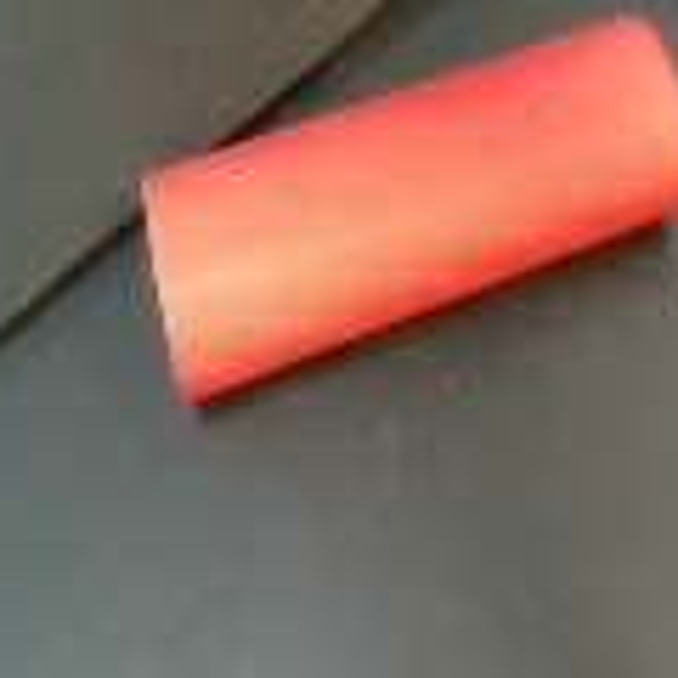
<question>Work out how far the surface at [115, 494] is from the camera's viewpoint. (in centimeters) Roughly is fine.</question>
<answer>Around 25 cm</answer>
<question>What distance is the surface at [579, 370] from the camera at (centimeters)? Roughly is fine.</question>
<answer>Around 25 cm</answer>
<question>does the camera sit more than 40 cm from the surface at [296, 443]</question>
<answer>No</answer>
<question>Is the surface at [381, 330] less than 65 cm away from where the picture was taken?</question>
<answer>Yes</answer>
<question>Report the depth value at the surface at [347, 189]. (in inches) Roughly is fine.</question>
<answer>Around 9 in</answer>
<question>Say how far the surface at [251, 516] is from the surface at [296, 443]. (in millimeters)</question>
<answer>Around 19 mm</answer>
